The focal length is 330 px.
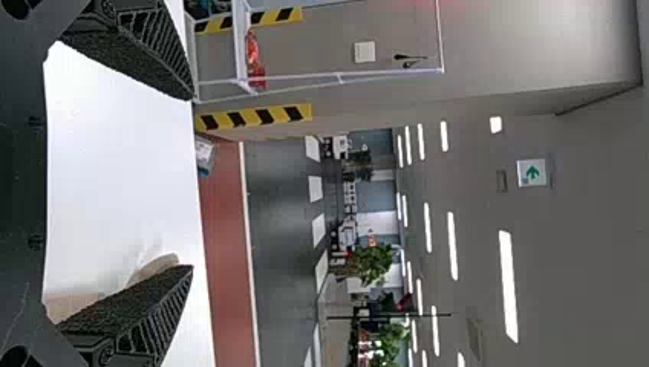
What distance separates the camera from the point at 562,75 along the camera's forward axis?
74.78 inches

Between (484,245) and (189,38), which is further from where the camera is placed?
(484,245)

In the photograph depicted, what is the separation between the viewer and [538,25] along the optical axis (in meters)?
1.917

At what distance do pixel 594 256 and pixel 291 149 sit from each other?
4056mm

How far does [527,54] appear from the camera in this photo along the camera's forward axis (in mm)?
1923

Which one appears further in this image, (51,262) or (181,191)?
(181,191)

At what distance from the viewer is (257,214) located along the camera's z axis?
3.474 metres

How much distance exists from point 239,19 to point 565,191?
2.734 m

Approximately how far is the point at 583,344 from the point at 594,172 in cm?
136.5

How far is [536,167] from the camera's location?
279.8 centimetres

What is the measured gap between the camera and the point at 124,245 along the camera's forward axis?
405 millimetres

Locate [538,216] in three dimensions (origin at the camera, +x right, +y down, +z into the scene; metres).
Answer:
(2.011, 0.324, 3.100)

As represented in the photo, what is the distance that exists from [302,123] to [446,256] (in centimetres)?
576.9

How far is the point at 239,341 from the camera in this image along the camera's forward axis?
2729mm

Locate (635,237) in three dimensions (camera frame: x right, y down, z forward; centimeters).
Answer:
(187.9, 33.7, 198.3)

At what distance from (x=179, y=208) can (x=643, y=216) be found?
252.3cm

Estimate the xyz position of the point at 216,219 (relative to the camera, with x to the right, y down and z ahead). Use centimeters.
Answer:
(-82.2, 28.5, 252.1)

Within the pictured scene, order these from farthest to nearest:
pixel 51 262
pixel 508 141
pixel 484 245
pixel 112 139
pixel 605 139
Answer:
pixel 484 245 > pixel 508 141 > pixel 605 139 > pixel 112 139 > pixel 51 262

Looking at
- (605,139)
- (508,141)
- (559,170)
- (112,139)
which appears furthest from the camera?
(508,141)

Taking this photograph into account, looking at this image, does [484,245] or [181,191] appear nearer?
[181,191]

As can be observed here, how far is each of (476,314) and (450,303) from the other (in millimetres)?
1651

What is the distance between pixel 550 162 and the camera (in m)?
2.811

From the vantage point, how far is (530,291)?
3.357 meters
